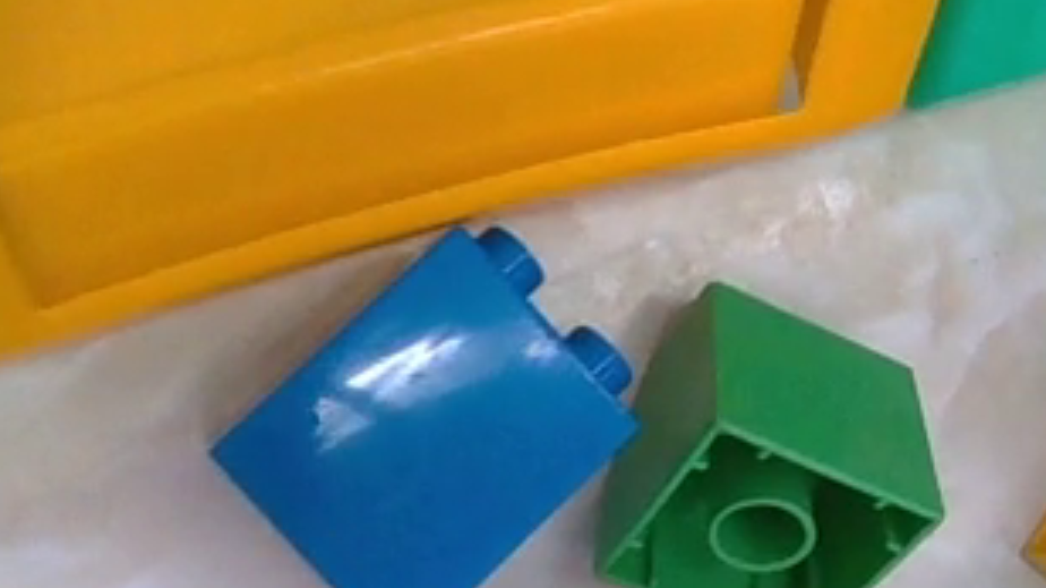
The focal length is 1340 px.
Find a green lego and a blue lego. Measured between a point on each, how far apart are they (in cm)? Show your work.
Green lego: at (772, 484), depth ≈ 16.6 cm
Blue lego: at (433, 433), depth ≈ 15.0 cm
Offset in the image plane ≈ 4.3 cm
Depth offset = 16.6 - 15.0 = 1.6 cm
Distance = √(offset in the image plane² + depth offset²) = √(4.3² + 1.6²) = 4.6 cm
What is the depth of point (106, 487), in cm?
17.5
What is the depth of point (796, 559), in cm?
17.0
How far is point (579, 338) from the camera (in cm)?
16.3
